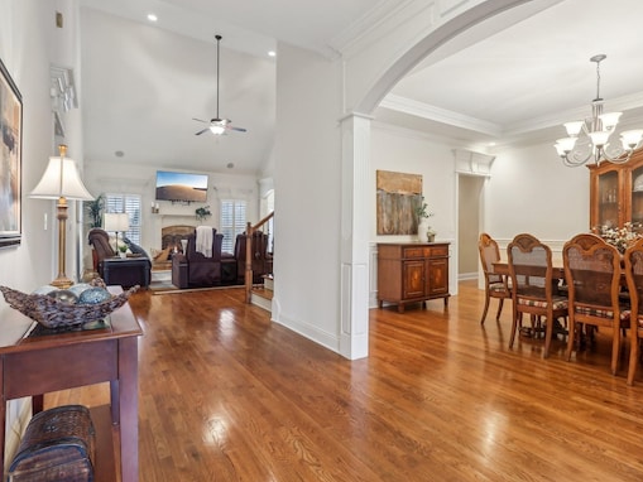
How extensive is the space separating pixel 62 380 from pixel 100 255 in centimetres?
668

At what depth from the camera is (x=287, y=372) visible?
117 inches

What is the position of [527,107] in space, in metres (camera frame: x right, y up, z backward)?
(3.05, 1.97, -5.24)

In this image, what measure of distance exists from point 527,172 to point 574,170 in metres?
0.78

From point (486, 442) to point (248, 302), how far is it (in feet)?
13.7

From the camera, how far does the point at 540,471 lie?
1718mm

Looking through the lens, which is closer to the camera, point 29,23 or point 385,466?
point 385,466

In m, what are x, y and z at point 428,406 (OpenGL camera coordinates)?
(0.70, -1.08, -2.36)

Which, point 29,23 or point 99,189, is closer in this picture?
point 29,23

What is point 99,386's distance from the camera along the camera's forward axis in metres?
2.76

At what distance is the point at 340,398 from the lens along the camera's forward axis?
250 cm

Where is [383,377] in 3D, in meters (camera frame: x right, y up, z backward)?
(0.49, -1.07, -2.83)

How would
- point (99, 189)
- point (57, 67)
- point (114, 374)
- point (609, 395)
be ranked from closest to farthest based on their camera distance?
point (114, 374) → point (609, 395) → point (57, 67) → point (99, 189)

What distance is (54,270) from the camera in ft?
12.0

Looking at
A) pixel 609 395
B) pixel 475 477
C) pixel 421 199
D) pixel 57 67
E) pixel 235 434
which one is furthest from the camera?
pixel 421 199

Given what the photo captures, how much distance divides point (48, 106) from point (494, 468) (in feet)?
12.8

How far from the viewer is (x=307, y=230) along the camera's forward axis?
13.0ft

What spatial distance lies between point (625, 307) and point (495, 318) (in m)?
1.74

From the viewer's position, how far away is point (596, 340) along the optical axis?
12.2 ft

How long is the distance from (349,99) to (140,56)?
629 centimetres

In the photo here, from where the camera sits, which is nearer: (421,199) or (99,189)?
(421,199)

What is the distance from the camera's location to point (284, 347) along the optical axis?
3.58m

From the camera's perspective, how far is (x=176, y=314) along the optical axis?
4914 mm
